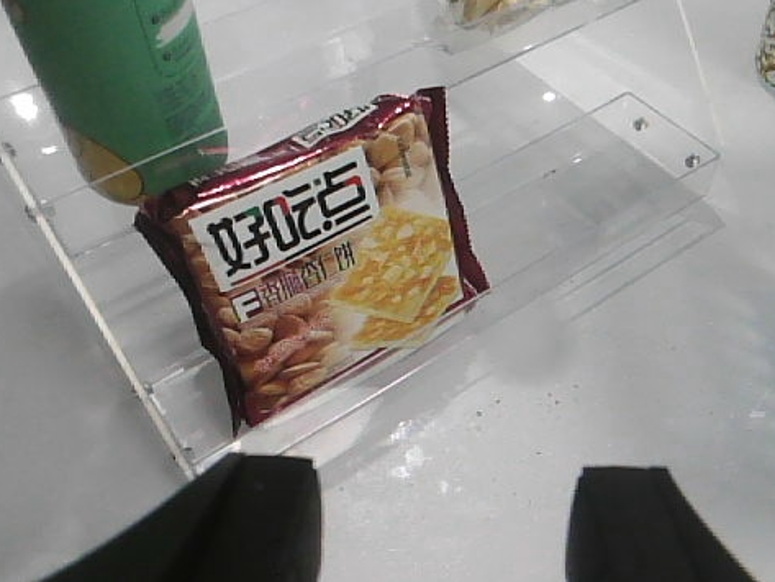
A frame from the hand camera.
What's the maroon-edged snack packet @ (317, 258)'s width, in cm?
I'd estimate 13.4cm.
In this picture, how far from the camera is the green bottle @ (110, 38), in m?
Depth: 0.291m.
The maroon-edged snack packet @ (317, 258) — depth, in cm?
Close to 35.1cm.
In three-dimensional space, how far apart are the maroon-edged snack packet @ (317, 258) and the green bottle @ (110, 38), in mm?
114mm
